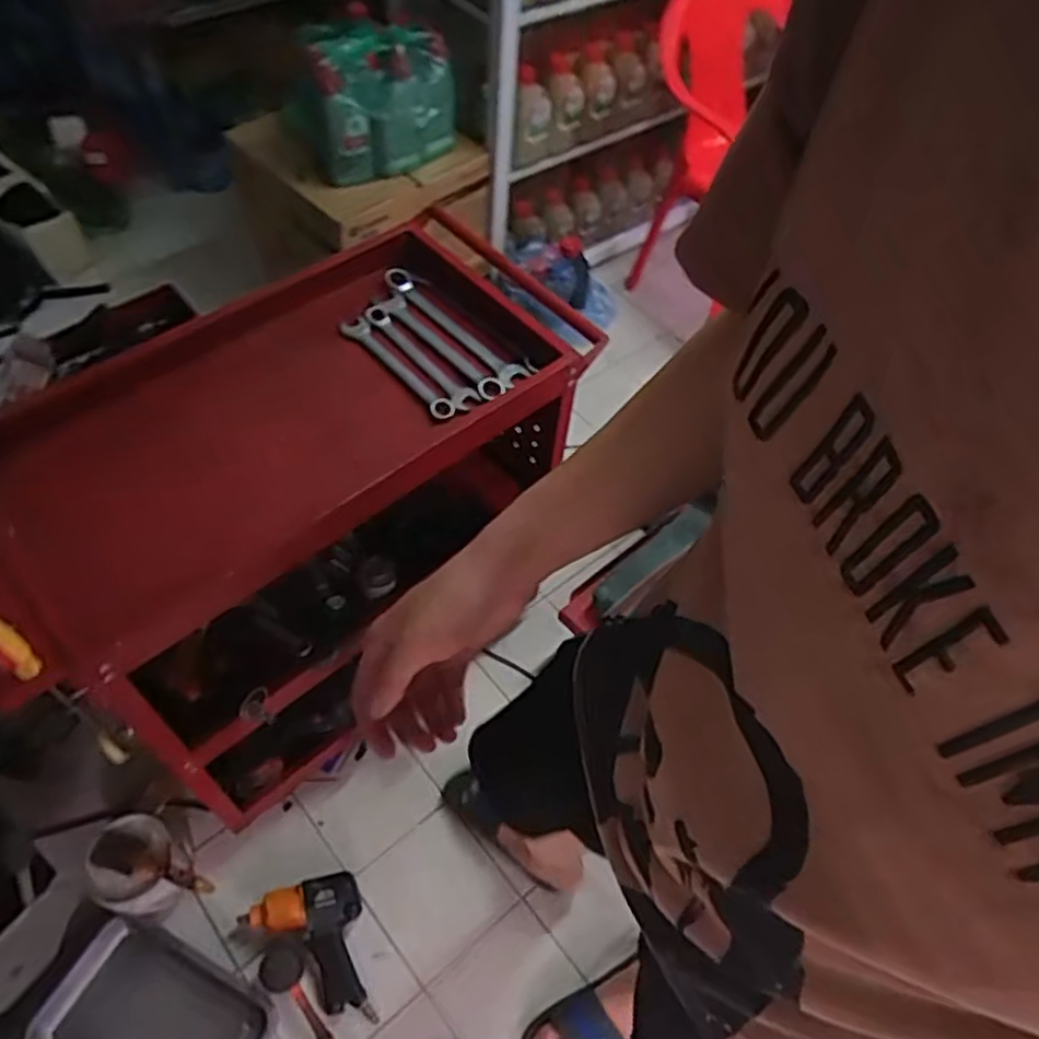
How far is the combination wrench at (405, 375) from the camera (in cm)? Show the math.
Opposite edges: (349, 322), (452, 417)
Real size across the view ≈ 18.6 cm
Size in the image = √((452 - 349)² + (417 - 322)²) = 140 px
Focal length ≈ 780 px
Depth = focal length · real size / size in the image = 780 · 18.6 / 140 = 103.6 cm
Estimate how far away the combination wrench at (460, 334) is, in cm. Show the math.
Opposite edges: (385, 272), (519, 379)
Real size across the view ≈ 24.1 cm
Size in the image = √((519 - 385)² + (379 - 272)²) = 171 px
Depth = focal length · real size / size in the image = 780 · 24.1 / 171 = 109.9 cm
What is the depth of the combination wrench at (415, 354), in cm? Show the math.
Opposite edges: (379, 302), (480, 402)
Real size across the view ≈ 19.4 cm
Size in the image = √((480 - 379)² + (402 - 302)²) = 142 px
Depth = focal length · real size / size in the image = 780 · 19.4 / 142 = 106.6 cm
